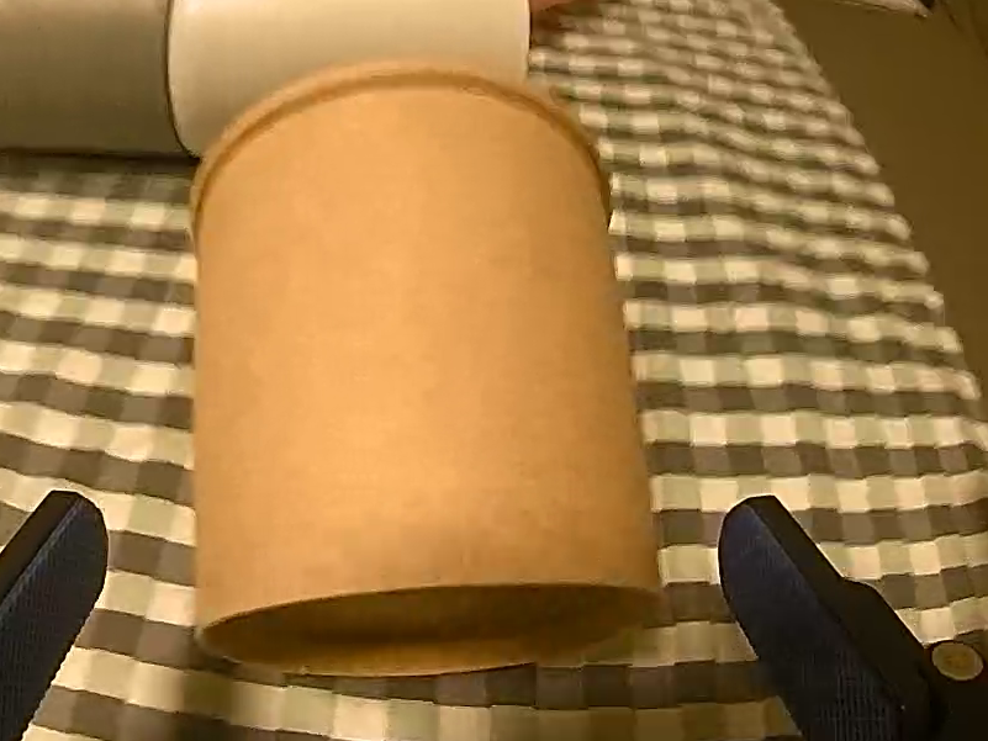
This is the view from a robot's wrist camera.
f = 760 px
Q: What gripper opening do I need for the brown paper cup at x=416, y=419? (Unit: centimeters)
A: 6.9 cm
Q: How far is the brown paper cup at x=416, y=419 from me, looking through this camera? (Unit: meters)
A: 0.096 m
